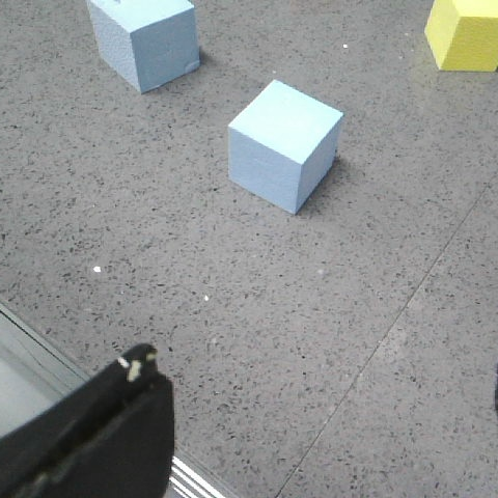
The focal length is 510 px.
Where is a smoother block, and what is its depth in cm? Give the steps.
Location: (284, 145)
Edge pixels: (254, 193), (307, 95)
Size in pixels = √((307 - 254)² + (193 - 95)²) = 111 px
Actual size ≈ 8.1 cm
Distance from the camera = focal length · actual size / size in pixels = 510 · 8.1 / 111 = 37.2 cm
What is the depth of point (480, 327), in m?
0.35
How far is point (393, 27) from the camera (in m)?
0.54
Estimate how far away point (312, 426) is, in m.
0.30
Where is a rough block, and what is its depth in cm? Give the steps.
Location: (143, 40)
Edge pixels: (98, 47), (198, 47)
Size in pixels = 198 - 98 = 100 px
Actual size ≈ 8.4 cm
Distance from the camera = focal length · actual size / size in pixels = 510 · 8.4 / 100 = 42.8 cm
